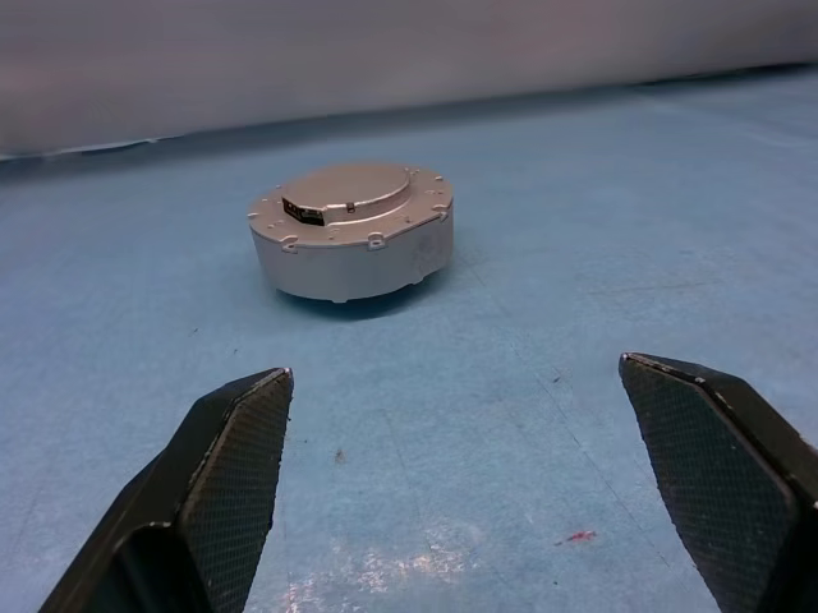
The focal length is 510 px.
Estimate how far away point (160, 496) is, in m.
0.063
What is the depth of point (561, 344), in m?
0.214
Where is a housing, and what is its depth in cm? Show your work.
Position in the image: (353, 254)
Edges: (256, 248), (453, 213)
Apparent size = √((453 − 256)² + (248 − 213)²) = 200 px
True size ≈ 9.6 cm
Distance = focal length × true size / apparent size = 510 × 9.6 / 200 = 24.5 cm
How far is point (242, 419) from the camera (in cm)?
7.9
